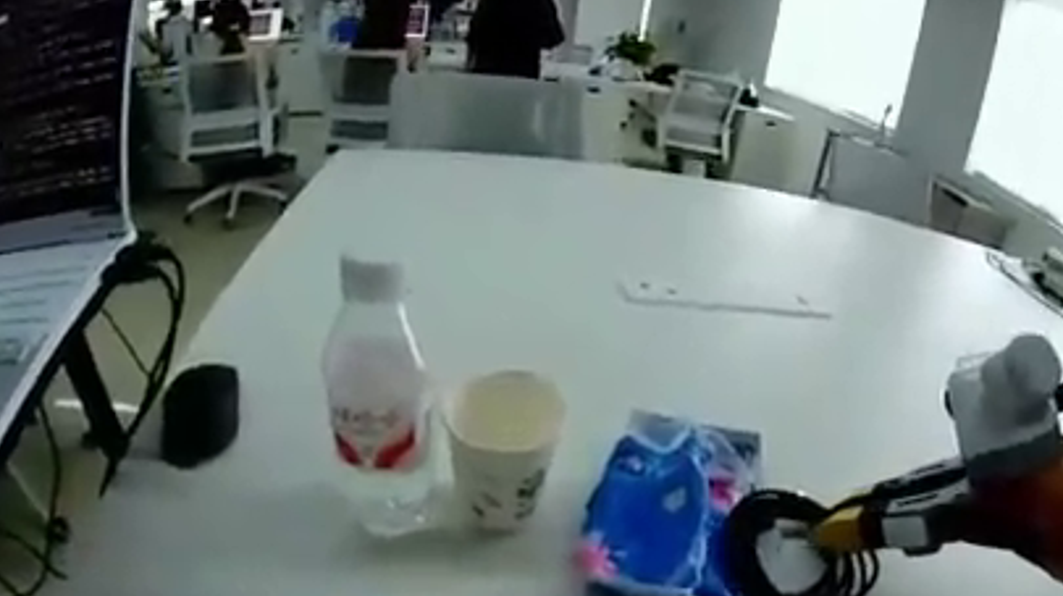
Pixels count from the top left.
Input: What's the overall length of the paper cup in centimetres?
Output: Around 9.5 cm, longest side.
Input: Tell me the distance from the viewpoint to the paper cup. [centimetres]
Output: About 31.7 cm.
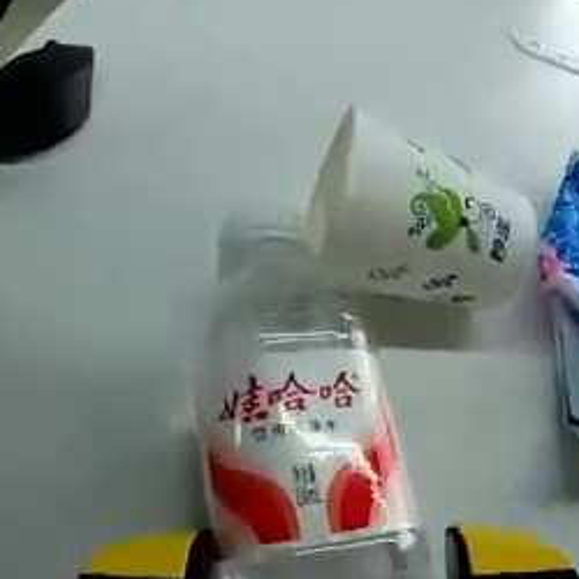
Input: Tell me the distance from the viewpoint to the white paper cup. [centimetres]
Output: About 16.0 cm.
